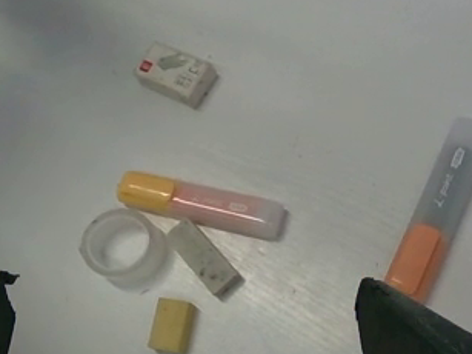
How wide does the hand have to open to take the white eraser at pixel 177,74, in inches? 1.4 inches.
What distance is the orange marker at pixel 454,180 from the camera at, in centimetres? 34.4 centimetres.
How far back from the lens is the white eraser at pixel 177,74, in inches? 16.9 inches.
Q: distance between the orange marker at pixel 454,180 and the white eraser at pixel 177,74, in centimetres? 20.0 centimetres.
